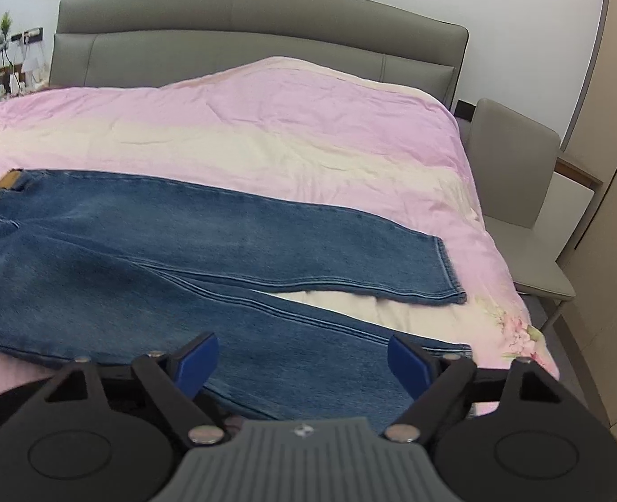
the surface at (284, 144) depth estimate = 76.9 centimeters
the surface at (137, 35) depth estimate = 103.2 centimeters
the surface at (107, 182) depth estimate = 55.5 centimeters
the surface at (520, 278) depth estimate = 88.3 centimeters
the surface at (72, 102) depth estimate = 75.7 centimeters
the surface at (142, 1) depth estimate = 97.8 centimeters
